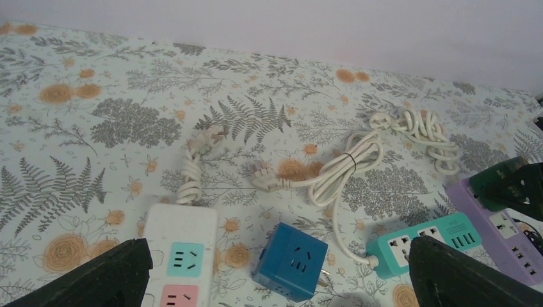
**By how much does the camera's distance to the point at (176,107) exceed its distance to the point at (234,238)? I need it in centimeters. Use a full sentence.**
Depth-wise, the point at (176,107) exceeds the point at (234,238) by 9.1 cm.

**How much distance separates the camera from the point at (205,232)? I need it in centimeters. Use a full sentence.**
The image puts the point at (205,232) at a depth of 31.0 cm.

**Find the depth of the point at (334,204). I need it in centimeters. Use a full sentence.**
From the lens, the point at (334,204) is about 37.6 cm away.

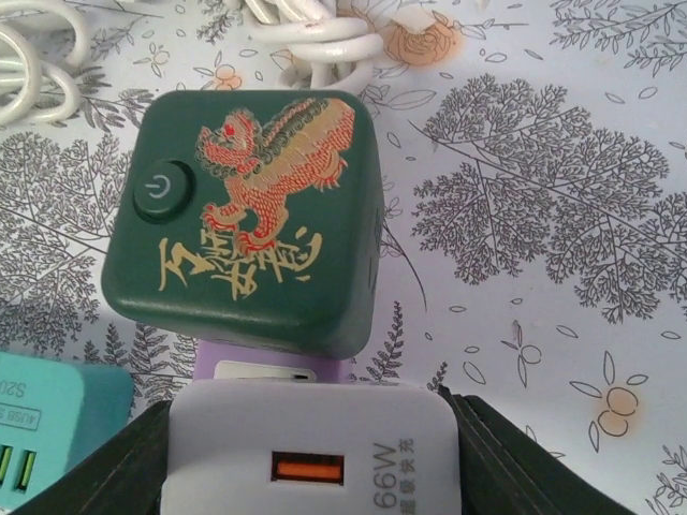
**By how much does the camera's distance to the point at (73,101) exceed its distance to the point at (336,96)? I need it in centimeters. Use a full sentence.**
Depth-wise, the point at (73,101) exceeds the point at (336,96) by 11.0 cm.

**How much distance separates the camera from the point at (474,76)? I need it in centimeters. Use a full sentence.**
The image puts the point at (474,76) at a depth of 20.1 cm.

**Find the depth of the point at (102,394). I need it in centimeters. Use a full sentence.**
From the lens, the point at (102,394) is about 15.8 cm away.

